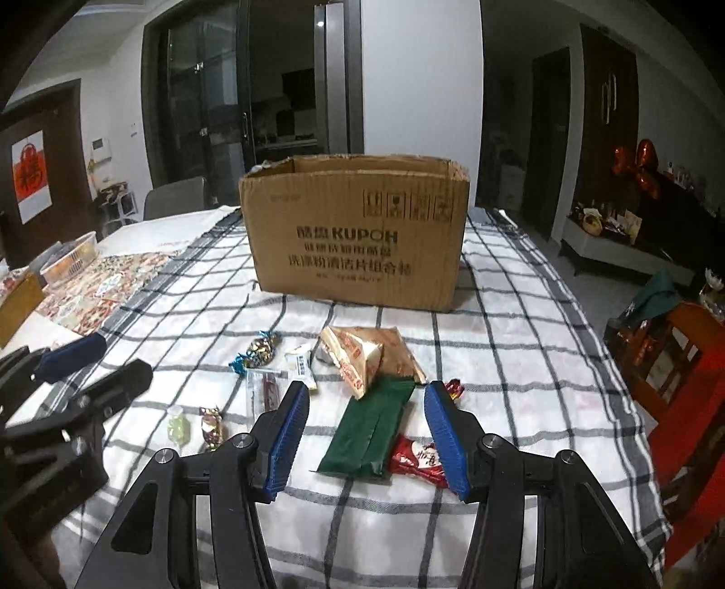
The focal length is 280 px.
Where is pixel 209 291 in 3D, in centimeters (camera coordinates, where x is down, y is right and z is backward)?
(-3.0, -22.6, -35.5)

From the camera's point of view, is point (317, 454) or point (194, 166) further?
point (194, 166)

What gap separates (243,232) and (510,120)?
11.605ft

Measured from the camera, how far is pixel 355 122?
1.159 meters

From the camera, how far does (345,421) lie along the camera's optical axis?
7.36 inches

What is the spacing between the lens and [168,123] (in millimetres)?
1251

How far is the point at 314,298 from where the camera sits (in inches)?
12.78

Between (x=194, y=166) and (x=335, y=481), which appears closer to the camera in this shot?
(x=335, y=481)

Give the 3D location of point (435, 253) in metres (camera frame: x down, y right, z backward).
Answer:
(-0.056, 0.066, -0.259)

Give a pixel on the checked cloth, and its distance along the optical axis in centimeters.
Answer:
(521,363), 24.0 centimeters

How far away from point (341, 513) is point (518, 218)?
344.1cm

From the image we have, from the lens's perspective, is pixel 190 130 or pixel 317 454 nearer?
pixel 317 454

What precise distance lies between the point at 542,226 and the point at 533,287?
2.805m

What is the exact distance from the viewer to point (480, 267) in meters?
0.386

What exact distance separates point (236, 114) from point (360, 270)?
168.0 cm

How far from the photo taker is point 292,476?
16.5 centimetres

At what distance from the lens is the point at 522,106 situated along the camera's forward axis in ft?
7.381

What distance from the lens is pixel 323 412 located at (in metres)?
0.209
